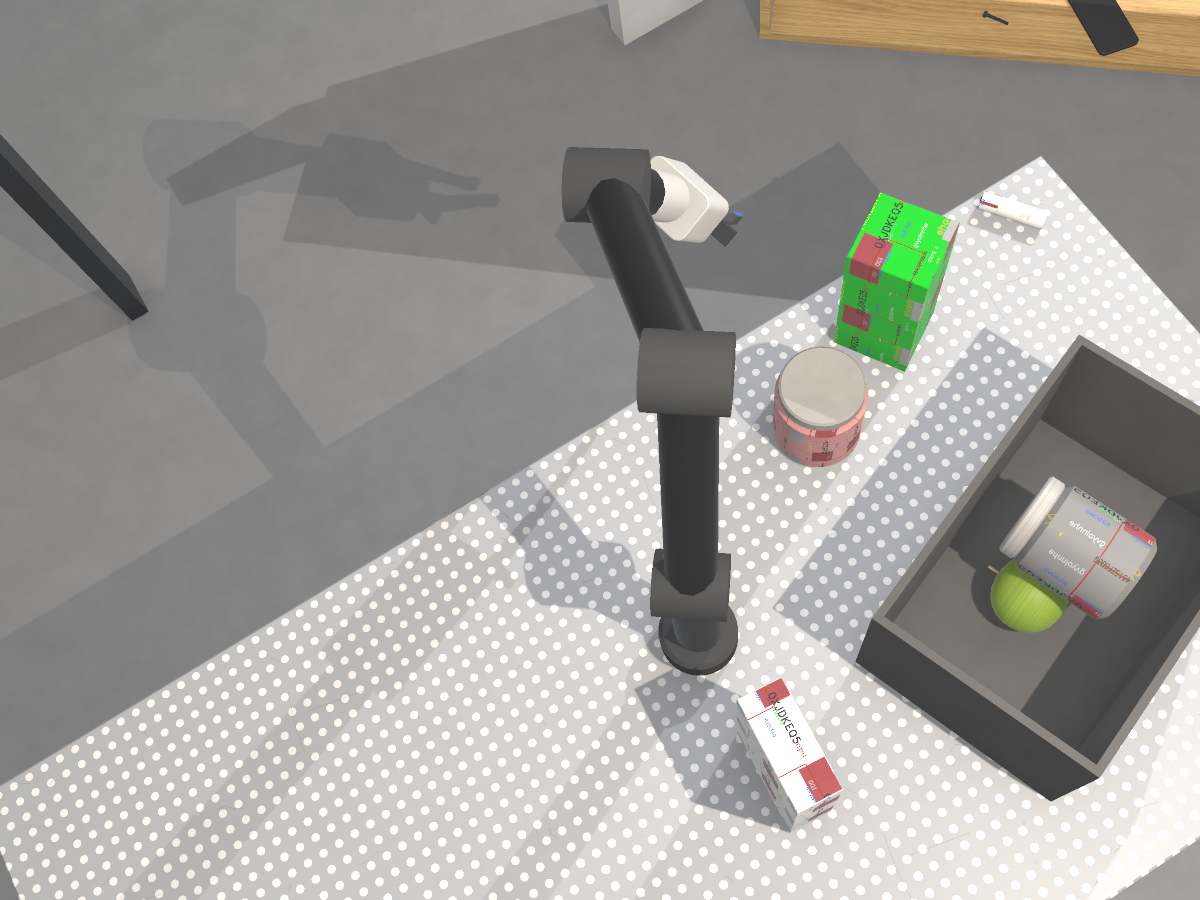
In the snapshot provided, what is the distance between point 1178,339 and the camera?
127.6 cm

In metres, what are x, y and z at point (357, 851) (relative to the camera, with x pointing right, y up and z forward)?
(-0.216, -0.357, 1.188)

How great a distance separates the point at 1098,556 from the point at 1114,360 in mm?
163

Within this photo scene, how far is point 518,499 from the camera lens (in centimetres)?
128.8

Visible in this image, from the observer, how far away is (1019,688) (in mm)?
1176

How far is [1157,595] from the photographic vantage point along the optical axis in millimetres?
1191

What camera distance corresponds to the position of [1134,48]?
2.204 metres

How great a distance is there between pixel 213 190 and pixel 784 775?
1686 mm

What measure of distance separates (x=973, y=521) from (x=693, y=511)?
1.336 feet

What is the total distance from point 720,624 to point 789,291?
1.064 metres

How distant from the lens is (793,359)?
1195mm

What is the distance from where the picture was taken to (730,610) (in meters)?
1.196

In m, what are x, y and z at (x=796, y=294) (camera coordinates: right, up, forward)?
(0.313, 0.248, 2.129)

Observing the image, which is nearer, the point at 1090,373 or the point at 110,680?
the point at 1090,373

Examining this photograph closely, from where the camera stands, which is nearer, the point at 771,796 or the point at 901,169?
the point at 771,796

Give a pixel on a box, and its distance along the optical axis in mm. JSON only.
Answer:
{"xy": [786, 754], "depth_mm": 1009}

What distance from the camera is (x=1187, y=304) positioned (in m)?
2.055

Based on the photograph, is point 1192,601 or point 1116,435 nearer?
point 1192,601

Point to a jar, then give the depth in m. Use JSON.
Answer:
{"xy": [1079, 548], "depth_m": 1.073}
